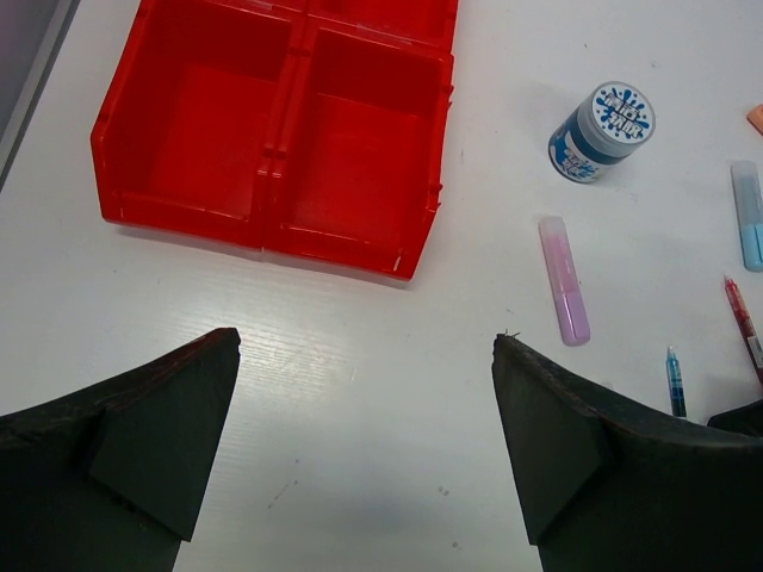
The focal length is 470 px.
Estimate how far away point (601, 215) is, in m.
0.45
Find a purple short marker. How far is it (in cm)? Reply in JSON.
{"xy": [563, 280], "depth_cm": 41.4}
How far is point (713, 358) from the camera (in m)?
0.43
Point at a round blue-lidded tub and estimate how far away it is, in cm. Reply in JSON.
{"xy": [602, 131], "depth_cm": 39.1}
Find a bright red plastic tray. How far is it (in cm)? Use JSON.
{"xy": [334, 244], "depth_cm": 35.9}
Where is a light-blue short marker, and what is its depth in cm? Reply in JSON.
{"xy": [749, 215], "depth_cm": 47.1}
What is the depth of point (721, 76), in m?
0.52
